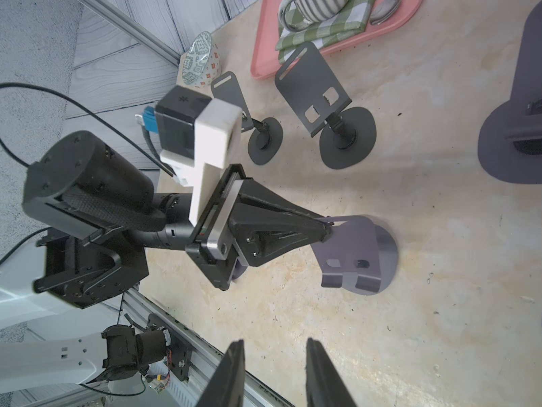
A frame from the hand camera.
If I'm looking through this camera, how far away is the point at 251,153, in m? Round it. Number only.
0.45
Which is farther away in this picture, the point at 310,37 or the point at 183,229?
point at 310,37
In terms of depth, which comes first from the camera: the point at 454,32 or the point at 231,338?
point at 454,32
How much is the distance from the point at 251,153 to the point at 310,37, in m? Round it. Number only.
0.20
What's nearer the camera in this picture, the point at 454,256 or the point at 66,194?
point at 66,194
